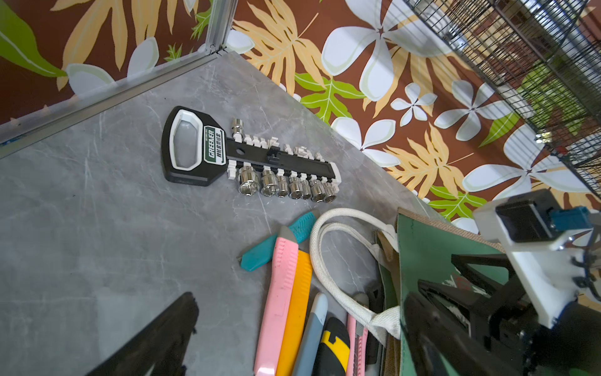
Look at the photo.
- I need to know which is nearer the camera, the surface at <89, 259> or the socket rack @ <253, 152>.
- the surface at <89, 259>
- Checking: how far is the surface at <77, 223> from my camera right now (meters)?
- 0.206m
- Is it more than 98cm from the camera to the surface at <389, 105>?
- no
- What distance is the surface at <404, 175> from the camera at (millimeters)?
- 646mm
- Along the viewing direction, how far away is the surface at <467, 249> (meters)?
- 0.360m
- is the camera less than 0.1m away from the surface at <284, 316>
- no
